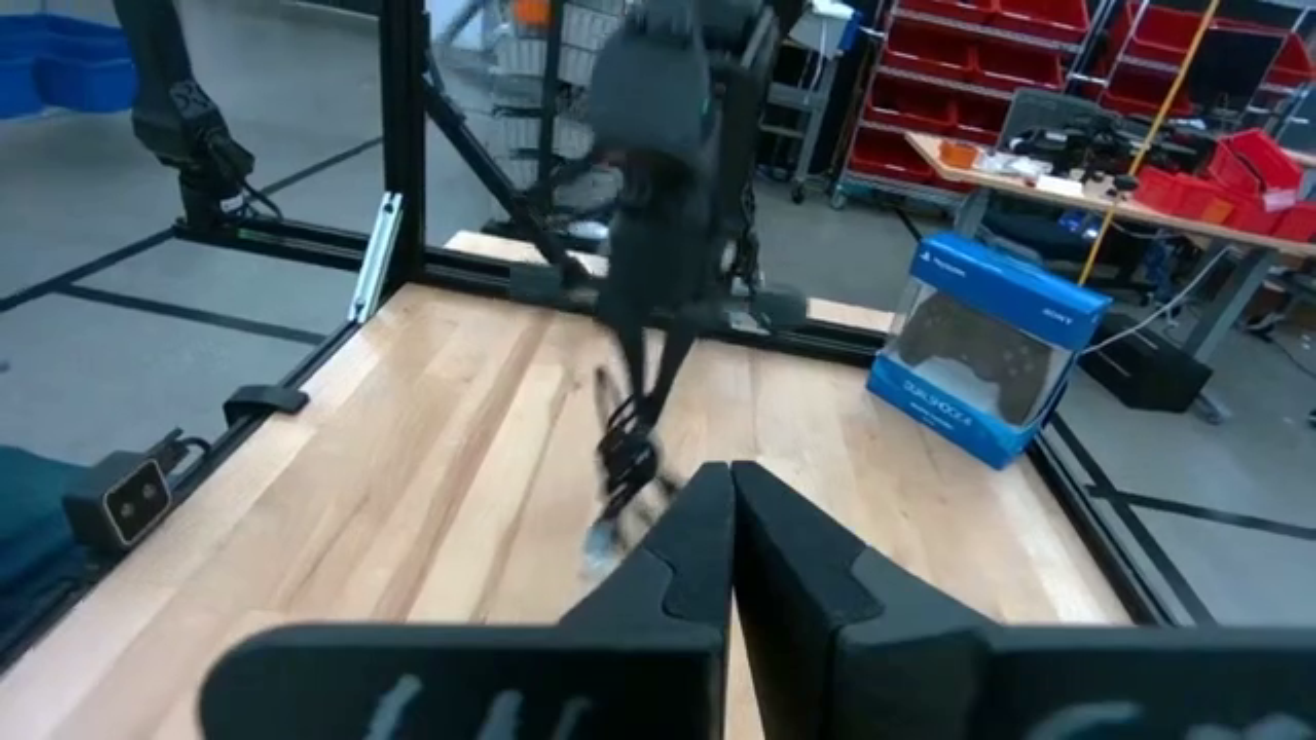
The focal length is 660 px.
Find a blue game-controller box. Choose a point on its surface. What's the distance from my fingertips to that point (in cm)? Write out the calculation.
Where the fingertips would meet: at (720, 484), depth ≈ 10.9 cm
Blue game-controller box: at (998, 319), depth ≈ 62.7 cm
Forward = object depth − fingertip depth = 62.7 − 10.9 = 51.8 cm
Right of the fingertips ≈ 31.6 cm
Down from the fingertips ≈ -6.8 cm
Distance = √(forward² + right² + down²) = √(51.8² + 31.6² + (-6.8)²) = 61.1 cm
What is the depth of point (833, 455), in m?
0.642
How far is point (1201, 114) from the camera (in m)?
3.485
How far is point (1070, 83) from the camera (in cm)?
397.6
